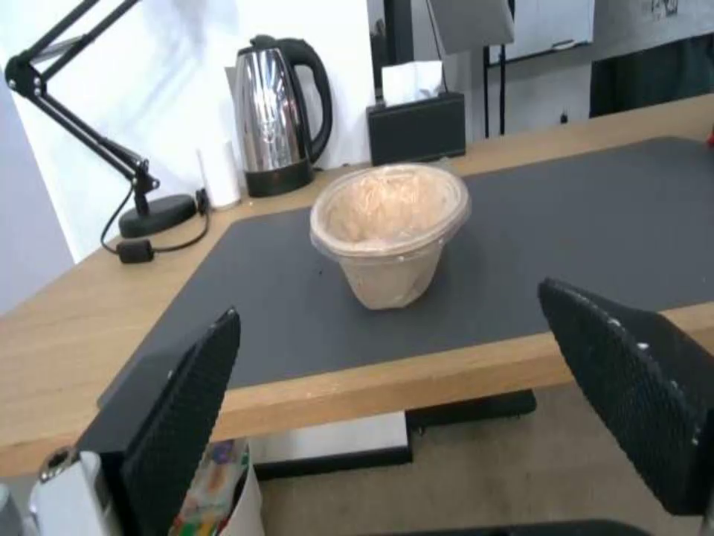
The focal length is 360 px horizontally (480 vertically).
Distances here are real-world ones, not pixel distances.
straight-line distance point (293, 115) to point (323, 479): 35.7 in
front-most of point (596, 259), point (247, 169): point (596, 259)
point (273, 229) distance from point (505, 487): 37.9 in
